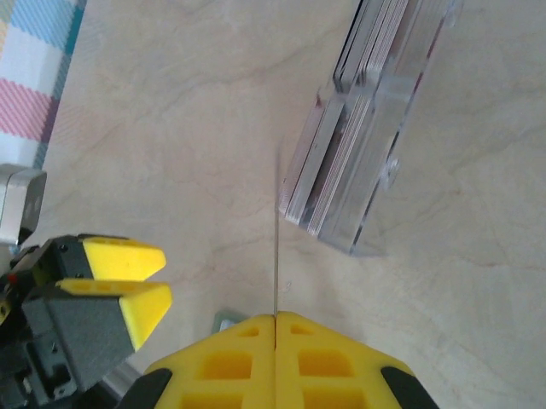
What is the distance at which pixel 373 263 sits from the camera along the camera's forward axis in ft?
0.88

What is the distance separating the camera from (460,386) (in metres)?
0.23

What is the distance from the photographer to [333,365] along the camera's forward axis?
71 millimetres

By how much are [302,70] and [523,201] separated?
0.710 feet

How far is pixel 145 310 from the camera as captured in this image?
0.645 ft

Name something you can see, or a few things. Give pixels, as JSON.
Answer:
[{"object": "clear plastic tray", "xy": [401, 128]}]

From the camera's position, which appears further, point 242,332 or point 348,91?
point 348,91

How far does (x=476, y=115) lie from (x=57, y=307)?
0.30m

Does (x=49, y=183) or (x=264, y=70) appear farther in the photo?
(x=49, y=183)

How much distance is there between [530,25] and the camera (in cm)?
23.4

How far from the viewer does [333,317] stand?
0.920 ft

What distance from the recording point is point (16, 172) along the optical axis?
0.19 metres

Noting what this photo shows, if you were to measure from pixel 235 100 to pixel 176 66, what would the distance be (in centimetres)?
11.9

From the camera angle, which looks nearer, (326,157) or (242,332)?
(242,332)

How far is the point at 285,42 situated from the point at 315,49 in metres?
0.04

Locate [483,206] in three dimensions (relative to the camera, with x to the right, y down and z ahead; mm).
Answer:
(152, 1, 235)

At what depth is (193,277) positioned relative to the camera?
1.200 feet

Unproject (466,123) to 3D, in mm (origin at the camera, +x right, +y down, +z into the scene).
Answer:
(147, -61, 247)
